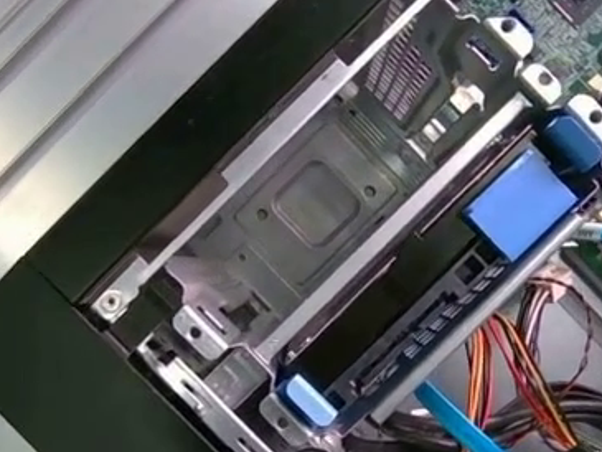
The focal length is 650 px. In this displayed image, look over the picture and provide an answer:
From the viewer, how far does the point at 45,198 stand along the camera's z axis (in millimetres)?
353

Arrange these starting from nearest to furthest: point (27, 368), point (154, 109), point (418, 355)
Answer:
point (27, 368), point (418, 355), point (154, 109)

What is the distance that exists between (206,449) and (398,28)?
125 millimetres

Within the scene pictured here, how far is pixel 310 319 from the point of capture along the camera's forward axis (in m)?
0.193

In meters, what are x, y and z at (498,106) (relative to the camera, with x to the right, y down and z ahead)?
(0.063, -0.038, 0.212)

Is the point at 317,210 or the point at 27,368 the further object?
the point at 317,210

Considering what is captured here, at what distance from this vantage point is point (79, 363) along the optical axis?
172mm

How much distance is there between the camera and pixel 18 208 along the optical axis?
353mm

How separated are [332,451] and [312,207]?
0.171 metres

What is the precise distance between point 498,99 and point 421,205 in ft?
0.159

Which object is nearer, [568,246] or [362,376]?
[362,376]

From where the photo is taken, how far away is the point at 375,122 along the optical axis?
13.60 inches

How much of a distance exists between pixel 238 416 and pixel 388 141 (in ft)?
0.651

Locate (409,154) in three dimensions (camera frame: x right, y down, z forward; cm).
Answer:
(5.7, -3.7, 34.4)

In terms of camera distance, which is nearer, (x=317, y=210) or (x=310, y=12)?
(x=310, y=12)

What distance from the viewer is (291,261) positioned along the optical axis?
1.127ft

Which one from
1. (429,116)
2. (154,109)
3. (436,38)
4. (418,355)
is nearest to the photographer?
(418,355)

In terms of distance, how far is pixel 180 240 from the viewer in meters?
0.179

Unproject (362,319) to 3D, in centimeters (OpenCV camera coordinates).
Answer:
(1.8, 2.8, 19.1)

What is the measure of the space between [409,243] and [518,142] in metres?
0.043

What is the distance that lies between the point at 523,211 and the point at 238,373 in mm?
95

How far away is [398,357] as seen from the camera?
19.2cm

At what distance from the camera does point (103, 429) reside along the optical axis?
0.562 feet
